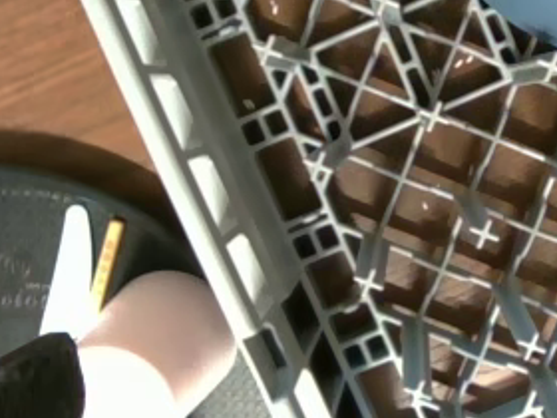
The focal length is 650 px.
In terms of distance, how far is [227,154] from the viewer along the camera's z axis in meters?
0.328

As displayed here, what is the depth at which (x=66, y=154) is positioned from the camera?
392 millimetres

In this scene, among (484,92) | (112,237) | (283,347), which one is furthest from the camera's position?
(112,237)

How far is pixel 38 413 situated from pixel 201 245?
0.185 metres

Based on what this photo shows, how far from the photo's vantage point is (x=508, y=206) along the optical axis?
34.5 cm

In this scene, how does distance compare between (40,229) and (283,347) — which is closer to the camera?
(283,347)

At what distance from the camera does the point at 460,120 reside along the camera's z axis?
0.332 meters

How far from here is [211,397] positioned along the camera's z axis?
0.399 metres

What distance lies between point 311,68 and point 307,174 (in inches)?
2.29

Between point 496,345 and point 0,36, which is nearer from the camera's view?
point 496,345

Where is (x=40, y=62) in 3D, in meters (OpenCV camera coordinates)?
(-0.130, -0.083, 0.386)

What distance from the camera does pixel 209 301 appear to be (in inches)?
14.59

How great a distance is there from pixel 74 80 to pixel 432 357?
25.6 centimetres

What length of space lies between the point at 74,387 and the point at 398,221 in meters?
0.276

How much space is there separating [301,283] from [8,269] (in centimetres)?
17.0

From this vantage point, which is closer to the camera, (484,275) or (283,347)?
(283,347)

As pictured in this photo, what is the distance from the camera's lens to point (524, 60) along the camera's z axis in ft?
1.030

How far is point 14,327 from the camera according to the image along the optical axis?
412 millimetres

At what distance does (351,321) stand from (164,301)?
0.100 m

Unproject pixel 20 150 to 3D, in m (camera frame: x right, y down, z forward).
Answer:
(-0.142, -0.034, 0.397)

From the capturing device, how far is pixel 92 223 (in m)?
0.388

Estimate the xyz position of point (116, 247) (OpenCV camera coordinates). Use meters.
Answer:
(-0.087, 0.020, 0.385)

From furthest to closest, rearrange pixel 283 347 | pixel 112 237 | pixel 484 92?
1. pixel 112 237
2. pixel 484 92
3. pixel 283 347
